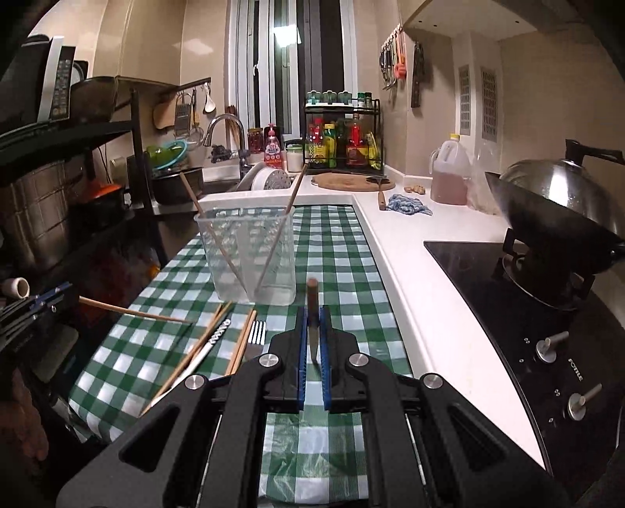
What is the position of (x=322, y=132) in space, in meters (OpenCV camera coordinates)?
(0.048, -0.625, 1.105)

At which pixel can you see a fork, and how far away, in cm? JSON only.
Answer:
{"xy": [256, 332], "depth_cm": 33.1}

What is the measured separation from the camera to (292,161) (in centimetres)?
123.3

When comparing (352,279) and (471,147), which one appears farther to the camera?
(471,147)

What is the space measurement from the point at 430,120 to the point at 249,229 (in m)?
0.841

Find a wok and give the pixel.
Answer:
(554, 219)

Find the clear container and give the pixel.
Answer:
(249, 258)

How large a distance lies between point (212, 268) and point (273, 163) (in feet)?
3.317

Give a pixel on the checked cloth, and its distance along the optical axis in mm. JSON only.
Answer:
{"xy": [332, 250], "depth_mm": 555}

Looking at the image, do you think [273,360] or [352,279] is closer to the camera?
[273,360]

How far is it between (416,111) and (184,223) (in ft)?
3.348

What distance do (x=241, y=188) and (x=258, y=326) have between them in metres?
0.837

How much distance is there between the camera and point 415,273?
36.1 centimetres

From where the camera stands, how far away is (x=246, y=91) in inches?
47.55

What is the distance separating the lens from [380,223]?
1.834 ft

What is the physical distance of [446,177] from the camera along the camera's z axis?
68.7 centimetres

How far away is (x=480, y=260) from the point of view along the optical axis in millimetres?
381

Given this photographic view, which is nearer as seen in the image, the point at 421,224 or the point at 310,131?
the point at 421,224

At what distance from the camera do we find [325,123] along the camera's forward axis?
1.113 meters

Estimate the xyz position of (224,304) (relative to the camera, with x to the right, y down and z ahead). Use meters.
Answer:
(-0.153, 0.083, 0.390)

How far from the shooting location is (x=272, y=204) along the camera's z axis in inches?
32.76
